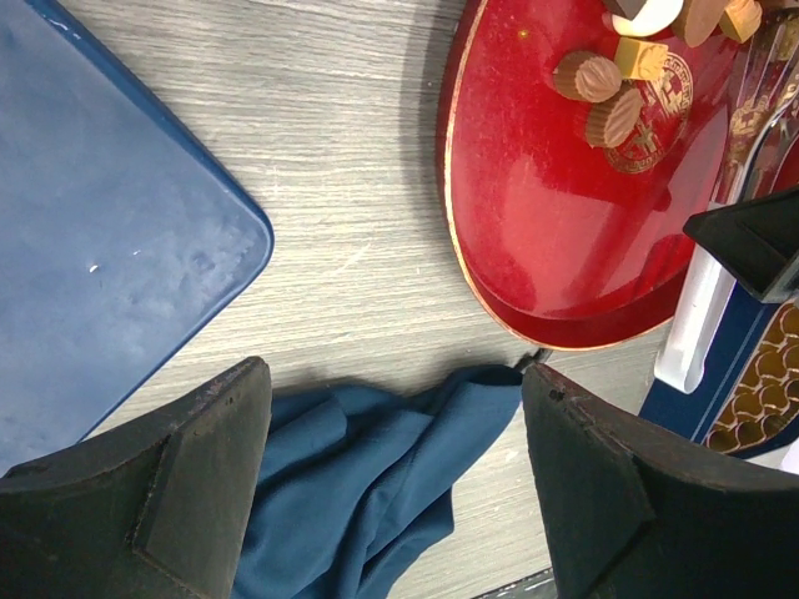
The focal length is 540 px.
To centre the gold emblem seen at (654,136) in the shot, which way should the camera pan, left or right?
right
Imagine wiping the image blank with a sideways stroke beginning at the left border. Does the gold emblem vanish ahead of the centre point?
no
